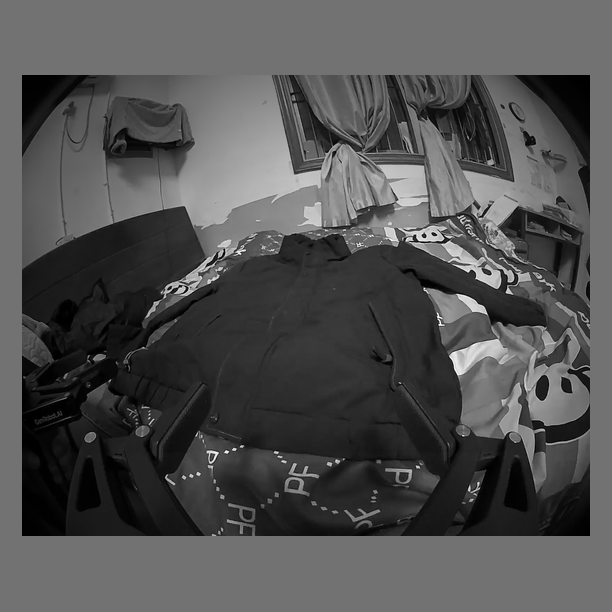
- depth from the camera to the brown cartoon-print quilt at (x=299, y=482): 0.167 m.
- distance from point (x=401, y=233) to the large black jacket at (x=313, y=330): 1.026 m.
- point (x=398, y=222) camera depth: 1.271 m.
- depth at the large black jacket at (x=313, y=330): 0.348 m.
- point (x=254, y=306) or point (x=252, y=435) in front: Point (x=252, y=435).
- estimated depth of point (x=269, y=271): 0.638 m.
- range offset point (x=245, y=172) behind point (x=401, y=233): 0.202 m.
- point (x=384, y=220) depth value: 1.285 m.
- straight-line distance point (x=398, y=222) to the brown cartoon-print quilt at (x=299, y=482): 1.529 m.
